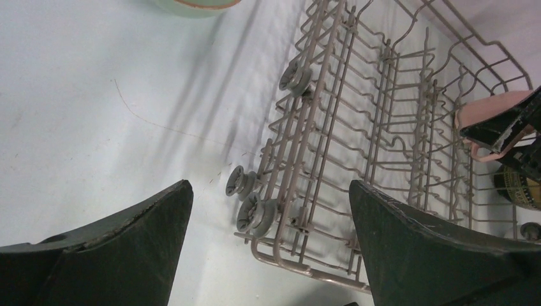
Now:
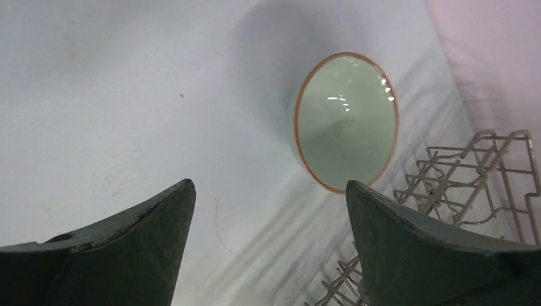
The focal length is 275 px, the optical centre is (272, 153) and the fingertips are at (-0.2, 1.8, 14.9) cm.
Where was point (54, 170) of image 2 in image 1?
out of view
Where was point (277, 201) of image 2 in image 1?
[181, 69]
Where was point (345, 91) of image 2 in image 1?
out of view
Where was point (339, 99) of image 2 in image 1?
out of view
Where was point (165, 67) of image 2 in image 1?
out of view
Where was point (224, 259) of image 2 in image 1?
[152, 134]
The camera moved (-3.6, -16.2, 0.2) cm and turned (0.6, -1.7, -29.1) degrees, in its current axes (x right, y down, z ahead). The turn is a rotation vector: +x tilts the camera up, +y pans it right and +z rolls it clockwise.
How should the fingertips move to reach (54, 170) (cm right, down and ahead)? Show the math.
In image 1: out of view, so can't triangulate
Depth by eye ≈ 18.6 cm
Right of the camera ≈ -14.9 cm
Down from the camera ≈ 1.2 cm
Offset = (right, down, depth) - fingertips = (-14.9, 1.2, 18.6) - (-0.2, 1.8, 14.9) = (-14.7, -0.6, 3.7) cm
If I closed now, would that point be between the fingertips? no
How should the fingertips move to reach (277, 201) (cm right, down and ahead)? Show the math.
In image 1: (181, 69)
Lens distortion: small
Corrected for the turn = (181, 69) rotated by (-0.6, 1.7, 29.1) degrees = (241, 41)
Shift in y = 41 - 201 = -160 px
Pixels from centre = 41 - 153 = -112 px
Depth = (focal length · move down - pixels from centre · move ahead) / shift = (275 · (-16.2) - (-112) · 0.2) / (-160) = (-4455 - (-22.4)) / (-160) = -4432.6 / (-160) = 27.7 cm
Right of the camera = (x - centre x) · depth / focal length = (277 - 272) · 27.7 / 275 = 0.5 cm
Down from the camera = (y - centre y) · depth / focal length = (201 - 153) · 27.7 / 275 = 4.8 cm
Offset = (right, down, depth) - fingertips = (0.5, 4.8, 27.7) - (-0.2, 1.8, 14.9) = (0.7, 3.0, 12.8) cm
If I closed now, would that point be between the fingertips? no
